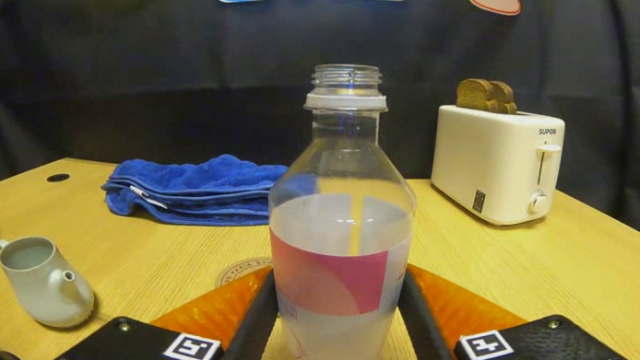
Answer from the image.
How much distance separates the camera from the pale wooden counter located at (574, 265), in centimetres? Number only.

21.7

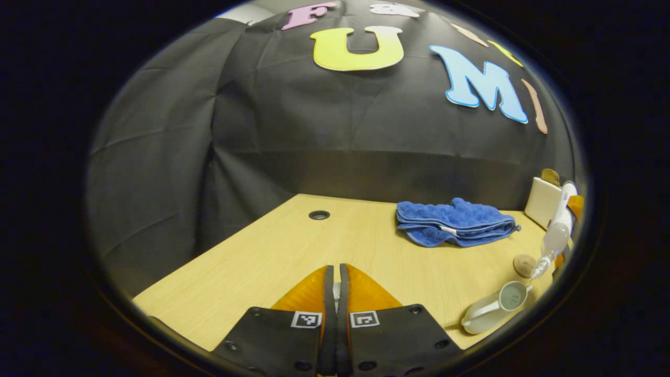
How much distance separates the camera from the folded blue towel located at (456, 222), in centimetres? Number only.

32.4

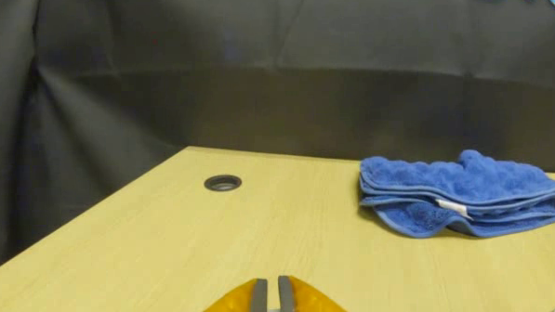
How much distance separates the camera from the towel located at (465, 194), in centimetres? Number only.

35.1

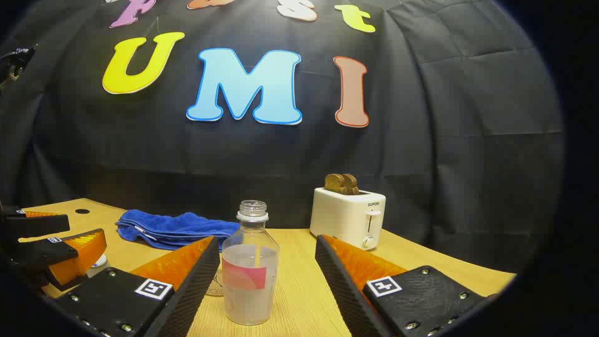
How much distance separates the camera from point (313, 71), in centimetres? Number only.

61.5

